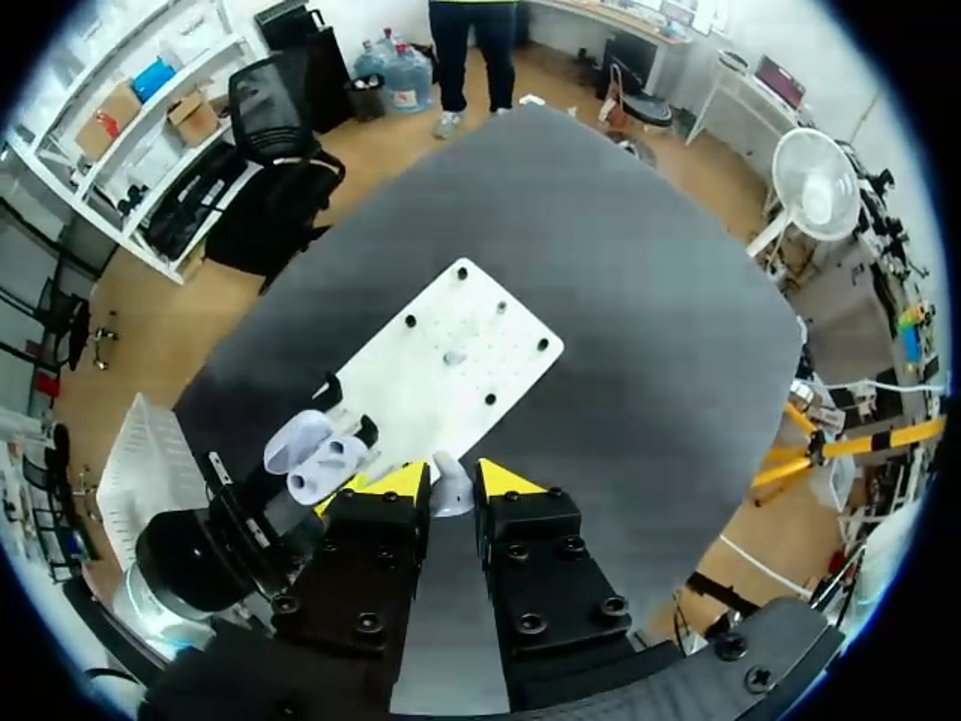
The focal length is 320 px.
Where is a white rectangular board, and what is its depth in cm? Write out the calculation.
Position in the image: (428, 404)
Opposite edges: (383, 328), (486, 431)
Apparent span = sqrt((486 - 383)**2 + (431 - 328)**2) = 146 px
True span ~ 15.9 cm
Depth = focal length * true span / apparent span = 320 * 15.9 / 146 = 34.8 cm
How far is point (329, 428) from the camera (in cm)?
15.8
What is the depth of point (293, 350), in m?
0.360
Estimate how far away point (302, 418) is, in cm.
14.8
